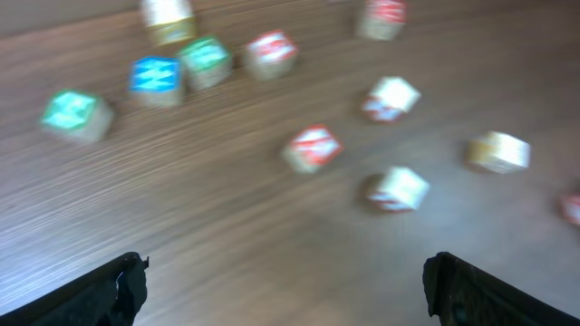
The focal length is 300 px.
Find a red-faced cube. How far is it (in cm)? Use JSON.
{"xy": [397, 195], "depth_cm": 25.8}
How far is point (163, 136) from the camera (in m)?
0.263
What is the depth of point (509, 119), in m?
0.343
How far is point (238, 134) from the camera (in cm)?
27.6
